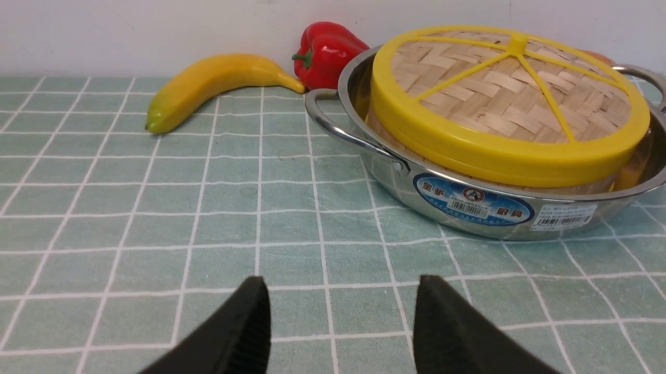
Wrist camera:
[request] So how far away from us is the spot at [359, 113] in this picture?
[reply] 380 mm
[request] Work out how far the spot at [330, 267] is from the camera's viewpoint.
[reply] 309 mm
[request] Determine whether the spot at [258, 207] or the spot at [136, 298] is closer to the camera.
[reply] the spot at [136, 298]
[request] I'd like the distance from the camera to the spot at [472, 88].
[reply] 348 mm
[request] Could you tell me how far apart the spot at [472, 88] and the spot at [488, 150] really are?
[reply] 86 mm
